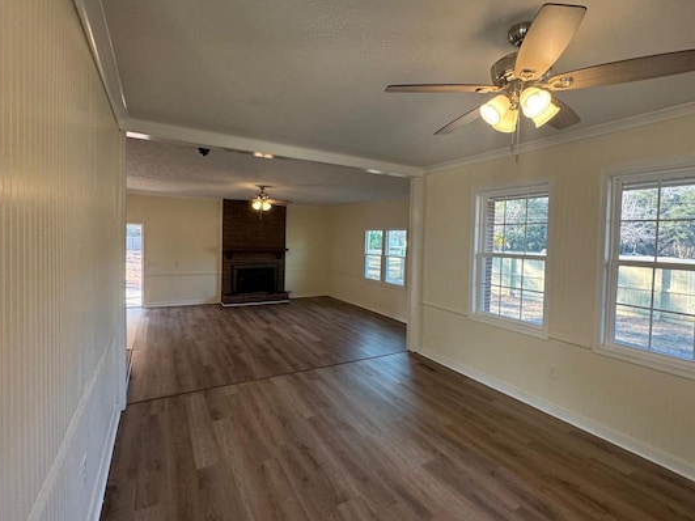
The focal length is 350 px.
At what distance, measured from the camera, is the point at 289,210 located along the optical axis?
28.0 ft

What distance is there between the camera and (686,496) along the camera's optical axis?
82.9 inches

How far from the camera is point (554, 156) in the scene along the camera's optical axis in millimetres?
3006

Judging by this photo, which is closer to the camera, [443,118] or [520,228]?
[443,118]

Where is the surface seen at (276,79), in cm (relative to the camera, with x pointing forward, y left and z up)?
(204, 41, 108)

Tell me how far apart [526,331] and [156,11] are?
3553 mm

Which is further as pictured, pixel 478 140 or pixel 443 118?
pixel 478 140

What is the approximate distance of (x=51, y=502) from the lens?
116cm

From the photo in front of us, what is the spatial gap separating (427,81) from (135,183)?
5.54 metres

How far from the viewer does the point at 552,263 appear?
10.0 ft

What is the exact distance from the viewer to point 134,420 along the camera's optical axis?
294 cm

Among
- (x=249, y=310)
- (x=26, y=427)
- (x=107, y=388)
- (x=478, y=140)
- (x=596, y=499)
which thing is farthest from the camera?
(x=249, y=310)

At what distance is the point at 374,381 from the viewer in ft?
12.3

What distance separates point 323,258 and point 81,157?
760 cm

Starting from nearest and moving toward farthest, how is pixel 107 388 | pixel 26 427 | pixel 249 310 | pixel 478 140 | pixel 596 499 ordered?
1. pixel 26 427
2. pixel 596 499
3. pixel 107 388
4. pixel 478 140
5. pixel 249 310

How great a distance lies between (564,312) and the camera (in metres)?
2.98

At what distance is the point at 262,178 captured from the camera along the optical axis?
518 cm

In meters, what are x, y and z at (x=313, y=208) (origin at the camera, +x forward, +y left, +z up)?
(8.88, 0.84, 1.34)

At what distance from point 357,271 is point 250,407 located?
5036 millimetres

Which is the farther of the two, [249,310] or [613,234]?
[249,310]

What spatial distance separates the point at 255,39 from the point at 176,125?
1.62 m

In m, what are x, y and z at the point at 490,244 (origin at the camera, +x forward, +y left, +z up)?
(3.78, -1.58, 0.19)

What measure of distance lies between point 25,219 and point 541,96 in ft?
5.82
